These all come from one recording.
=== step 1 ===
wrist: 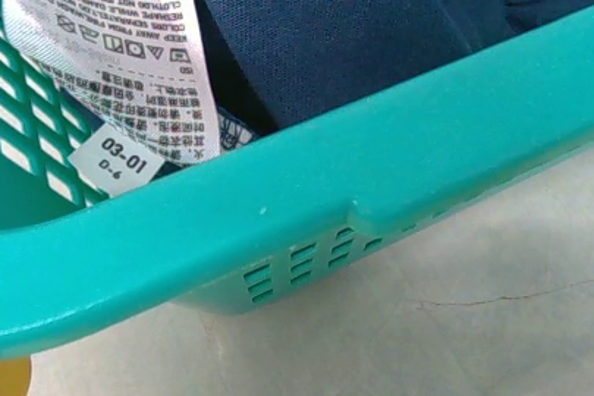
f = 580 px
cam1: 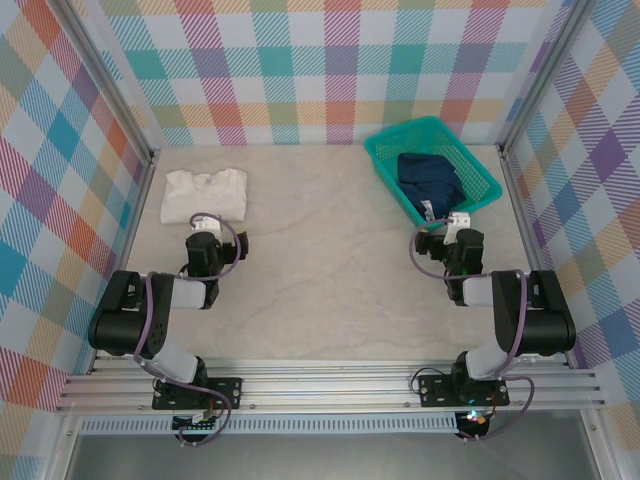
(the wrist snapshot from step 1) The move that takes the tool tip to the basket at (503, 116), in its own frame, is 2.5 centimetres right, 4.0 centimetres up and 0.0 centimetres forward.
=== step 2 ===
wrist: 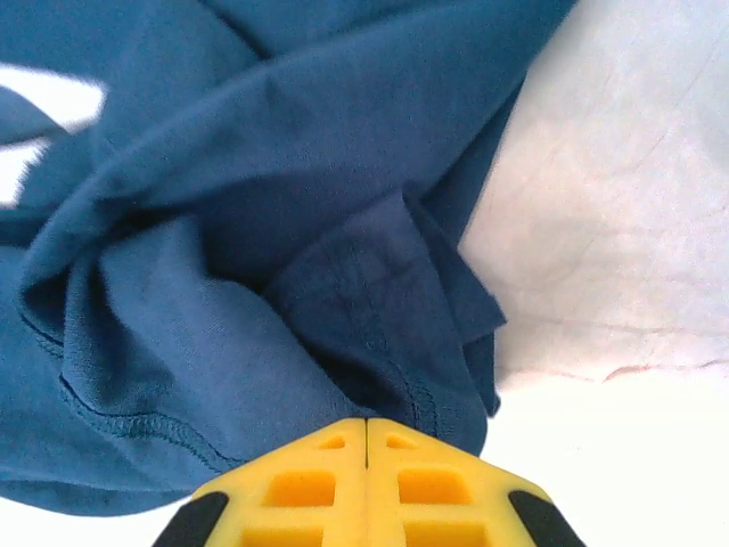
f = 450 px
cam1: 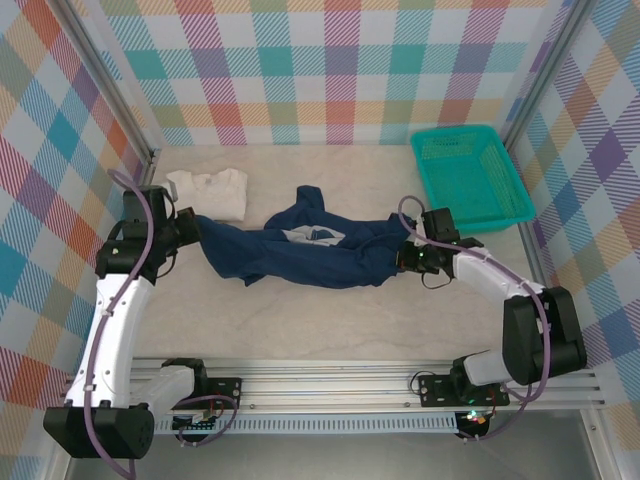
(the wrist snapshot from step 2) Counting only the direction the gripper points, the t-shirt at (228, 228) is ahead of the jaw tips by 7.1 centimetres.
